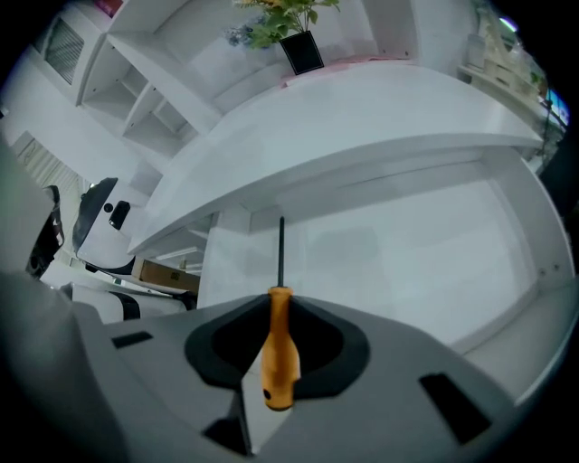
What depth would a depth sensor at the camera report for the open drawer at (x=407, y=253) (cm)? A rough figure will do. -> 14 cm
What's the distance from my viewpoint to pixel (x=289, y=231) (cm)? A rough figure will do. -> 23 cm
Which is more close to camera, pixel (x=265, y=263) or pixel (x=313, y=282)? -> pixel (x=313, y=282)
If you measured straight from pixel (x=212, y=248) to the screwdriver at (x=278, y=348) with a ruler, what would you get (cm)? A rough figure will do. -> 15 cm
